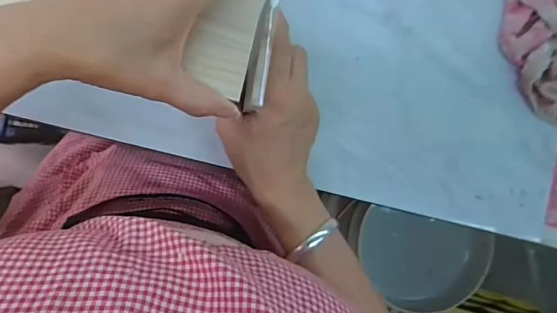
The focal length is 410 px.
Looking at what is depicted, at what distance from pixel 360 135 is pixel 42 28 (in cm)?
30.5

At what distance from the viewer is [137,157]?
43.3cm

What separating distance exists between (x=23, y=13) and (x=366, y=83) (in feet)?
1.03

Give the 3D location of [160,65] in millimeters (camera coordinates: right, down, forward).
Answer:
(-72, -55, 243)

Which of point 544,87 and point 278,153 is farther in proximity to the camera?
point 544,87

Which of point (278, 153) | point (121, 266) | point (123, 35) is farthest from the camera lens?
point (278, 153)

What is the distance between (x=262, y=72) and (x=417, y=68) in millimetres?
209

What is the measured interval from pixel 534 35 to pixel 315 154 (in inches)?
10.26

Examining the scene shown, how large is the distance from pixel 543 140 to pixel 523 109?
40mm

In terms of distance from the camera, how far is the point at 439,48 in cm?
43.6

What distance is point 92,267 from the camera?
192 mm

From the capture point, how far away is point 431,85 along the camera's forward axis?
17.27 inches

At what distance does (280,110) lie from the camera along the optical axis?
0.34 m

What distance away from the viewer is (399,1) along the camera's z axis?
0.43 m

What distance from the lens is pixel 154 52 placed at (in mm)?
236

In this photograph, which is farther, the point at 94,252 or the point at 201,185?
the point at 201,185

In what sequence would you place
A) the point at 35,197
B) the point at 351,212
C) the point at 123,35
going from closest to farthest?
the point at 123,35 < the point at 35,197 < the point at 351,212

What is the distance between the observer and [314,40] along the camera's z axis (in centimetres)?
42.2

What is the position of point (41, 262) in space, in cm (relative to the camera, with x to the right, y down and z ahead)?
(-11.1, 4.9, 19.0)

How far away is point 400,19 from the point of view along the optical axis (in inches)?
16.98

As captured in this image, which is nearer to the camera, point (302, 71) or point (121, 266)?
point (121, 266)

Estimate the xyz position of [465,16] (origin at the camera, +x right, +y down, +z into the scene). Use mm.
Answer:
(193, -146, 434)
